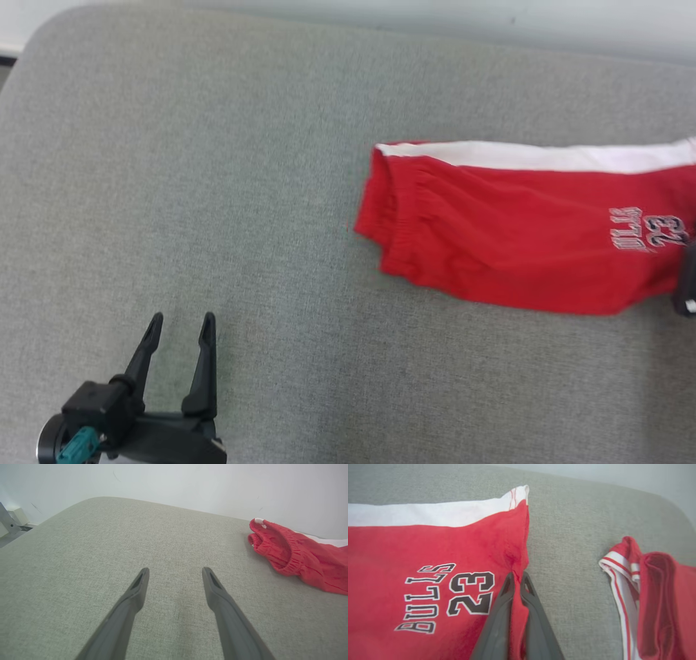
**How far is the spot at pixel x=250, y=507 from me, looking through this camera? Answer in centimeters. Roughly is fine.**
Roughly 51 cm.

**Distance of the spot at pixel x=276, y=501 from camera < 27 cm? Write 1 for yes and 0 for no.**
0

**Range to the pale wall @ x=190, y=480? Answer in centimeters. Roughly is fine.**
I'd say 47 cm.

